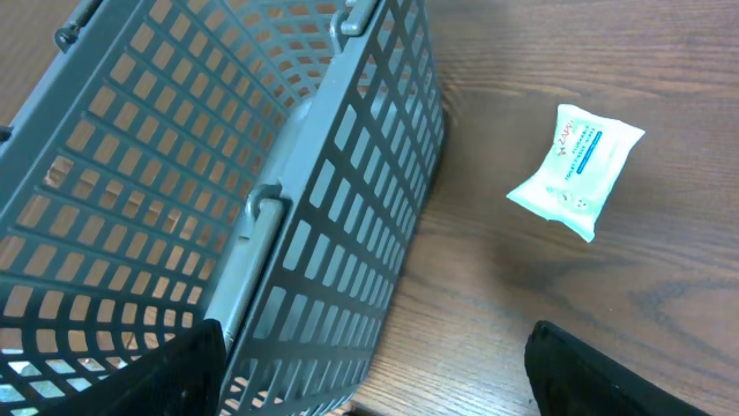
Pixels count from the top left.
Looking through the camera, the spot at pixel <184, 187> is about 40.4 cm away.
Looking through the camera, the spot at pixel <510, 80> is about 46.2 cm away.
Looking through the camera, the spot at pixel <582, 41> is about 44.5 cm away.
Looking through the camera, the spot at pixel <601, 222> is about 36.5 cm away.
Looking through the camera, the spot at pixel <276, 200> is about 14.9 cm away.
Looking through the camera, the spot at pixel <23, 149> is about 28.5 cm away.
